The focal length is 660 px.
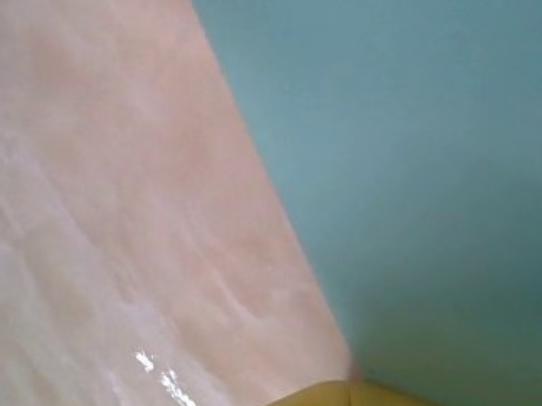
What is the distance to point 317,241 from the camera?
0.290 feet

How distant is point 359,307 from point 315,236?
1.1 cm

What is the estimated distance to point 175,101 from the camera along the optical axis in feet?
0.333

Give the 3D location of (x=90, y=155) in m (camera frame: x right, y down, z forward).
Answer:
(-0.032, -0.009, 0.124)

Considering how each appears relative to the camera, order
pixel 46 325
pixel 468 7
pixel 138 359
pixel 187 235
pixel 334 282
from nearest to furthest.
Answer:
pixel 468 7 < pixel 334 282 < pixel 187 235 < pixel 138 359 < pixel 46 325

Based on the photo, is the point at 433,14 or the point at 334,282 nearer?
the point at 433,14

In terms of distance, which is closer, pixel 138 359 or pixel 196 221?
pixel 196 221

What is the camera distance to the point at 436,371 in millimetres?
81

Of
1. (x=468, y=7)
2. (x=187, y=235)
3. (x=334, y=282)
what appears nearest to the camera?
(x=468, y=7)

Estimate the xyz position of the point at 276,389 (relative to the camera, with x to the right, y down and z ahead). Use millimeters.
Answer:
(1, 29, 105)

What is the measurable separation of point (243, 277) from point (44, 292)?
0.072 meters

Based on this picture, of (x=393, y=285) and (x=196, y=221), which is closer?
(x=393, y=285)

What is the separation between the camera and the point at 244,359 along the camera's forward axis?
4.29 inches

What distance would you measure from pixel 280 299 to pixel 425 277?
0.027 m

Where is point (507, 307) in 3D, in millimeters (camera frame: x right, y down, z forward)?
(26, 11, 70)

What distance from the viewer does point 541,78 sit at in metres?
0.059

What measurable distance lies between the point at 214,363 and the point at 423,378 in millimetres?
44

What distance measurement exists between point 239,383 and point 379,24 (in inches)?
2.61

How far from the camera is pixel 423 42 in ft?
0.220

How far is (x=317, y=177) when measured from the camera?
0.085 meters

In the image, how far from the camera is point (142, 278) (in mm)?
124

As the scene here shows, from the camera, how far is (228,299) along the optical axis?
0.107 meters

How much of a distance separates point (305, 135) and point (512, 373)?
3.7 centimetres
